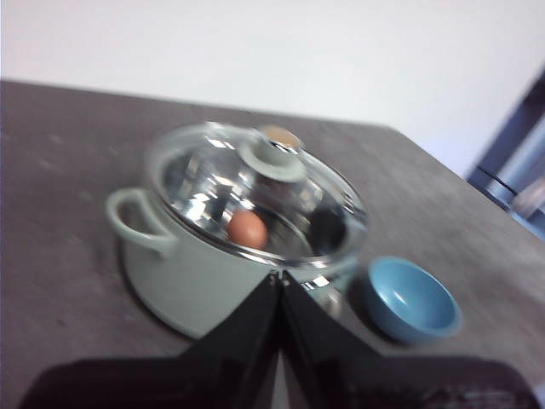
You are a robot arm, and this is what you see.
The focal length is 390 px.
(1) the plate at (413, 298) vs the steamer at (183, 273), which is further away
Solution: The plate.
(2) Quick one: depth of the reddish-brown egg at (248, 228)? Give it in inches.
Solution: 16.3 in.
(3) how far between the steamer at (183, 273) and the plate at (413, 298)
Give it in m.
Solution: 0.327 m.
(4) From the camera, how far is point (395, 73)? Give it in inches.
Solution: 42.4 in.
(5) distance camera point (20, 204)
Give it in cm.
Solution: 46.3 cm.
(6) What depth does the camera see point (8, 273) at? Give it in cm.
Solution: 38.2 cm.
